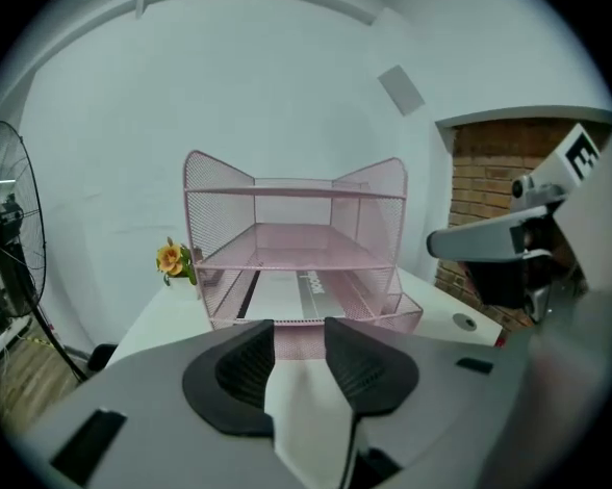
Operator: I'm trying to tell which is farther from the camera, the spot at pixel (371, 246) or the spot at pixel (187, 158). Tell me briefly.
Robot: The spot at pixel (371, 246), by depth.
Operator: Is the spot at pixel (180, 217) more than 70 centimeters from where the picture was taken? Answer yes or no.
Robot: no
Operator: Out of the spot at pixel (159, 236) and the spot at pixel (204, 299), which is closer in? Tell me briefly.
Robot: That would be the spot at pixel (204, 299).
Operator: Please tell me the depth of the spot at pixel (391, 208) as seen from the camera. Tell me briefly.
Robot: The spot at pixel (391, 208) sits about 16.8 centimeters away.
Operator: For this image, determine the depth of the spot at pixel (384, 176). Tell me briefly.
Robot: It's 17.6 centimeters away.
Operator: How far off is the spot at pixel (204, 299) from the spot at pixel (391, 208)? Tell me briefly.
Robot: Around 24.5 centimeters, point to point.
Operator: What is the distance between the spot at pixel (187, 158) and the spot at pixel (371, 246), measured point to point? Tell me briefly.
Robot: The distance is about 24.8 centimeters.
